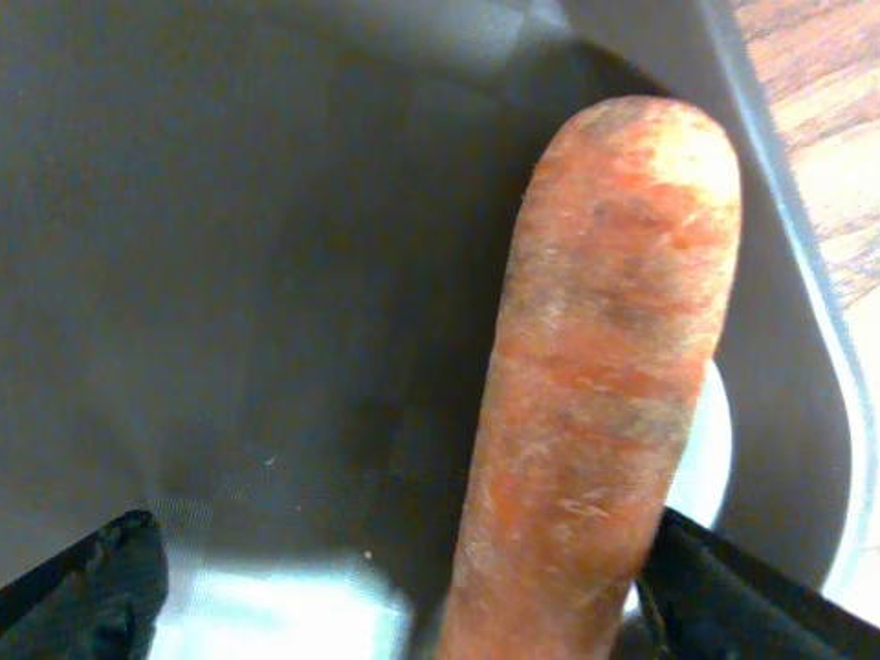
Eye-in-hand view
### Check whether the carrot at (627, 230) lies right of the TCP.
yes

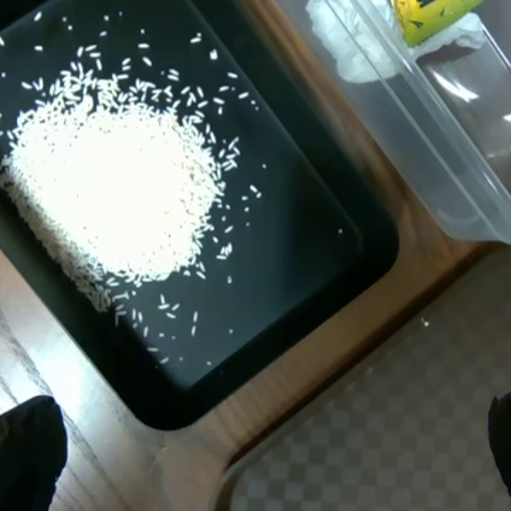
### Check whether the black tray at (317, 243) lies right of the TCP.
yes

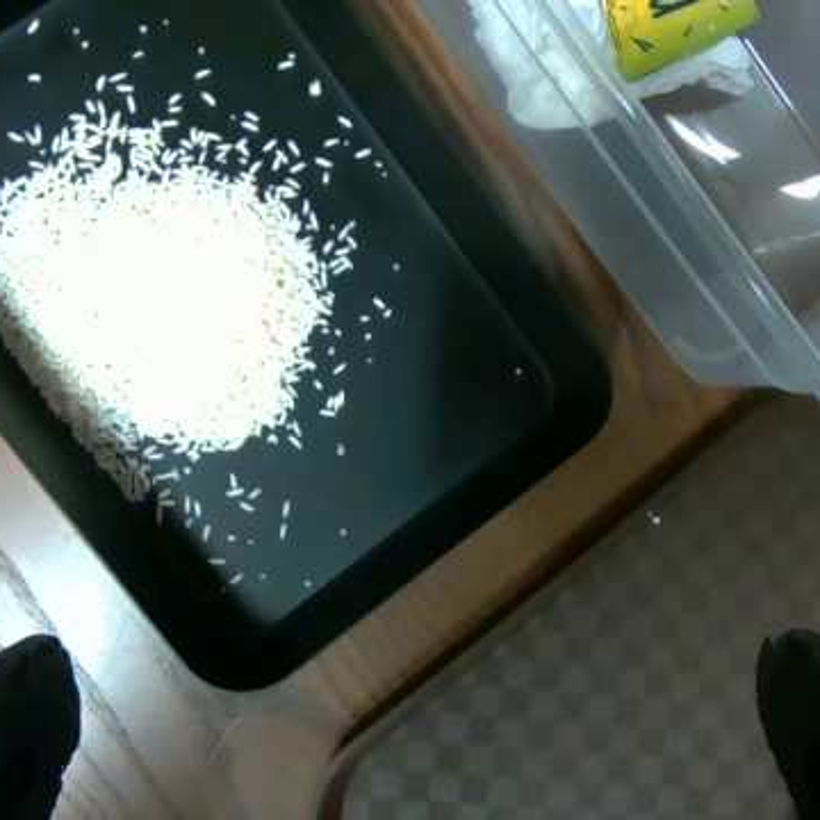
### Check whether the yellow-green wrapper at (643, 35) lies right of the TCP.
yes

